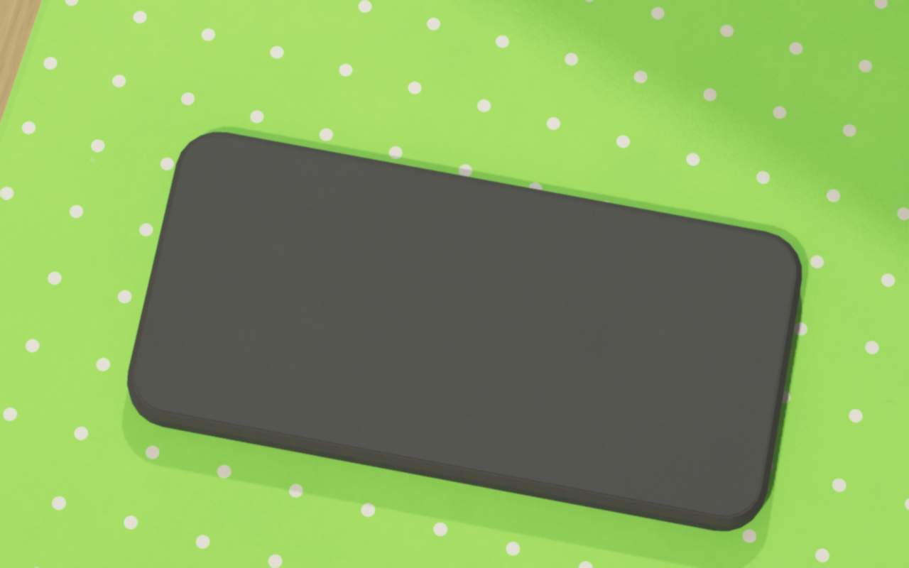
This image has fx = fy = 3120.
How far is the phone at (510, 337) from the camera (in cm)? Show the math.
True size ≈ 14.3 cm
Endpoints: (151, 270), (784, 389)
Size in pixels = √((784 - 151)² + (389 - 270)²) = 644 px
Distance = focal length × true size / size in pixels = 3120 × 14.3 / 644 = 69.3 cm
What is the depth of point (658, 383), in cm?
69.1
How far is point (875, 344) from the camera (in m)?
0.70
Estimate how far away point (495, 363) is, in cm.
69.2
